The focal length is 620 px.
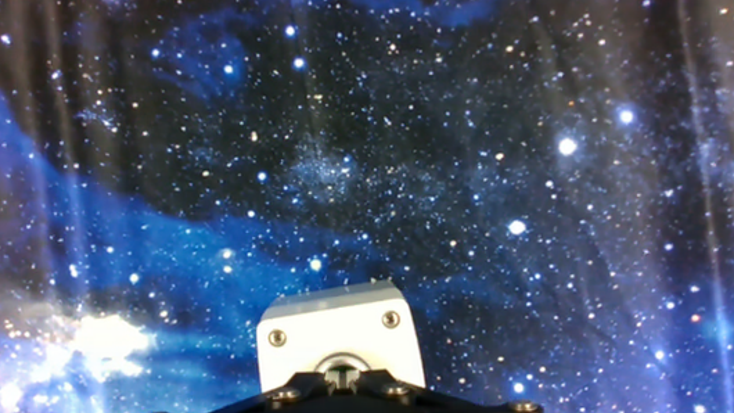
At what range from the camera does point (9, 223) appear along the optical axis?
0.341 meters

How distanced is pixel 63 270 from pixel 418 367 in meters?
0.205

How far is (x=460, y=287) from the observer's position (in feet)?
1.167

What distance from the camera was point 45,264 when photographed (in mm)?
342

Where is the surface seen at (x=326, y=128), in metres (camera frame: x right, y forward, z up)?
(-0.023, 0.350, 0.044)

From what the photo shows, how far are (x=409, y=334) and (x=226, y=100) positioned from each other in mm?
165

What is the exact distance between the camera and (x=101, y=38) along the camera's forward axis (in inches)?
13.47

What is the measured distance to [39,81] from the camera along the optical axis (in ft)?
1.117

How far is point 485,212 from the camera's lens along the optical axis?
356 millimetres

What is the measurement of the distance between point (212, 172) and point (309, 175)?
0.054 metres

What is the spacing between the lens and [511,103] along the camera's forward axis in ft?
1.167

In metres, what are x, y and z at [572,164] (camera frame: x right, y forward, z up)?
(0.115, 0.358, 0.024)

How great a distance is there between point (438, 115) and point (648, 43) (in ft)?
0.407

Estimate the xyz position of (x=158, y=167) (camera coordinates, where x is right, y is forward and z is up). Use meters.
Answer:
(-0.116, 0.345, 0.022)

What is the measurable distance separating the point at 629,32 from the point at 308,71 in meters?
0.180

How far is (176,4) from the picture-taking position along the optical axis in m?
0.345

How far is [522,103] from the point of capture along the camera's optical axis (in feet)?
1.168

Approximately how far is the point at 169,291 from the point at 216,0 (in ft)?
0.536
